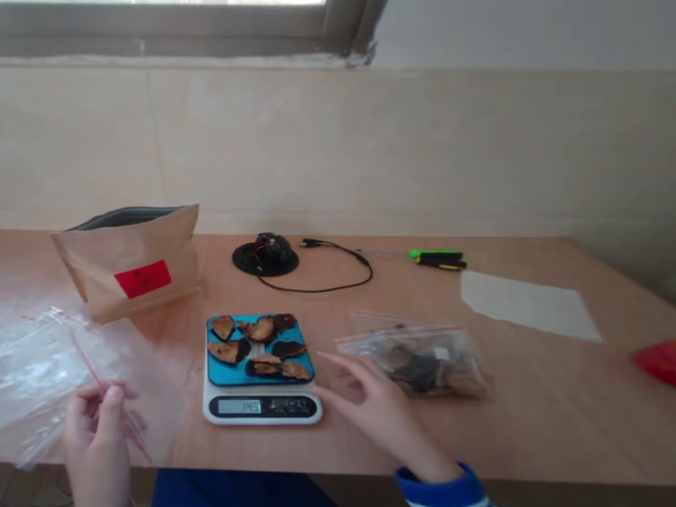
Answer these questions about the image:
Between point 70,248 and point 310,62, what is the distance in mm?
454

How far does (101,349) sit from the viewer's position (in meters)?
0.34

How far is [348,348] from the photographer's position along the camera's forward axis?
458mm

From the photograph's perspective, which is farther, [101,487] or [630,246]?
[630,246]

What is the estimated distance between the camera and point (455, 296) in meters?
0.63

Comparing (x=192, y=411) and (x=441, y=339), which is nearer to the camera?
(x=192, y=411)

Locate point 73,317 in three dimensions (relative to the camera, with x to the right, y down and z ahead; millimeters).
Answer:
(-362, 121, 369)

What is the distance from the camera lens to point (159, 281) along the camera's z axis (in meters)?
0.40

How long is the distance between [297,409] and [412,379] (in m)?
0.14

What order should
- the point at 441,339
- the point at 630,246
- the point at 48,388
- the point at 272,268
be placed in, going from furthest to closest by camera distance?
the point at 630,246 > the point at 272,268 > the point at 441,339 > the point at 48,388

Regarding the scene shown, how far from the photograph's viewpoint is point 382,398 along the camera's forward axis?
0.34 m

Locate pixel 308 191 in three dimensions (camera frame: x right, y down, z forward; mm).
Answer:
(-58, -154, 648)

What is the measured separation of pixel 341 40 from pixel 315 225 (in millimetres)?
380

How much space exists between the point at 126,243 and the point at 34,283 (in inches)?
11.77

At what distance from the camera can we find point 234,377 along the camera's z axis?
0.36 meters

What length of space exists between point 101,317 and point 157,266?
0.14 m

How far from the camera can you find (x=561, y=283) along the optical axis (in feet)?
2.40

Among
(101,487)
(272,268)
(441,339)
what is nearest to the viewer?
(101,487)

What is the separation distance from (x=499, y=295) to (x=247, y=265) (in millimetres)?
417

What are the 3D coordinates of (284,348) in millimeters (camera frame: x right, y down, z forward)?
(-66, 159, 410)

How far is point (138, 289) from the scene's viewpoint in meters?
0.38

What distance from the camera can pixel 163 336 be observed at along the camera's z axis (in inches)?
16.43
